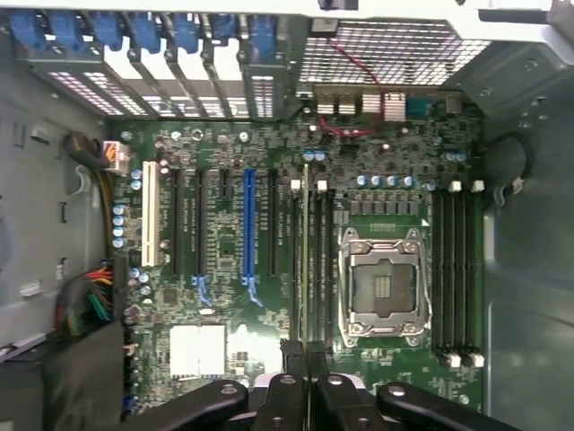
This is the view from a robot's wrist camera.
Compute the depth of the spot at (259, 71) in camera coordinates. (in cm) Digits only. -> 21
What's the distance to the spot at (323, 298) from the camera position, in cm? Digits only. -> 31
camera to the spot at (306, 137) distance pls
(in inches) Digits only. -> 12
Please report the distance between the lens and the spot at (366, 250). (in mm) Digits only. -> 307
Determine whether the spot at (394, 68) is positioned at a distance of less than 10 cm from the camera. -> No.
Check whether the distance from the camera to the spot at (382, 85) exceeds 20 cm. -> Yes.
